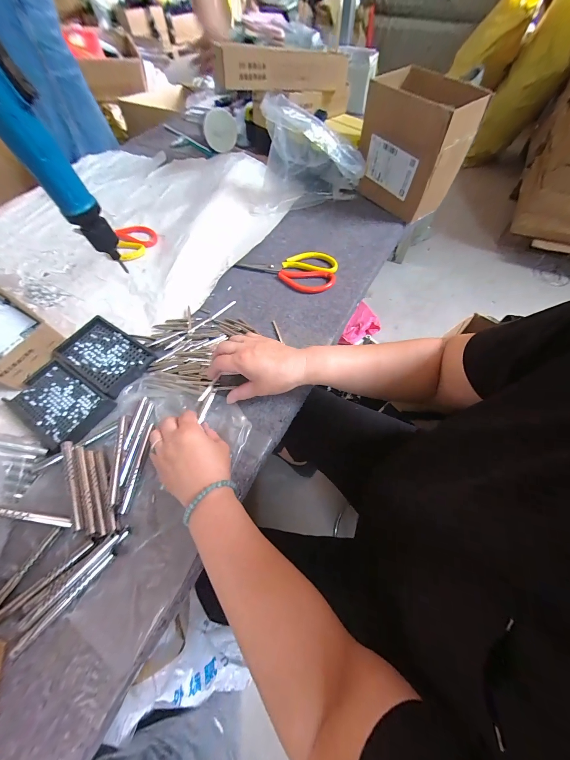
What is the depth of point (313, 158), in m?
0.491
